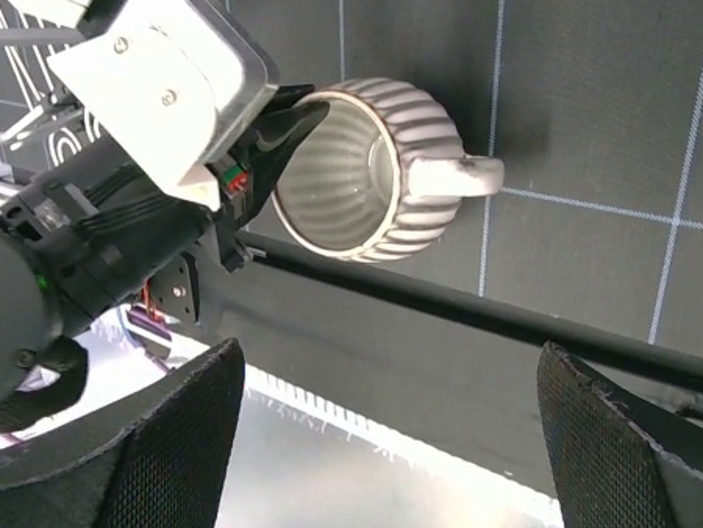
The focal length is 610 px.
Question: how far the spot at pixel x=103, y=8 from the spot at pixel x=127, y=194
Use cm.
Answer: 7.9 centimeters

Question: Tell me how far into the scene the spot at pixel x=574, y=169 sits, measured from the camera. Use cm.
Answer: 31.7 centimeters

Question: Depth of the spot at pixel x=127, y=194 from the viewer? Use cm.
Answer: 24.6 centimeters

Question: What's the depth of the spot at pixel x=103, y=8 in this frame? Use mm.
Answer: 184 millimeters

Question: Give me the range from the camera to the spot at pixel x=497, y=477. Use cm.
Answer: 41.3 centimeters

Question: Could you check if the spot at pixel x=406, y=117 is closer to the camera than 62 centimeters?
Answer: Yep

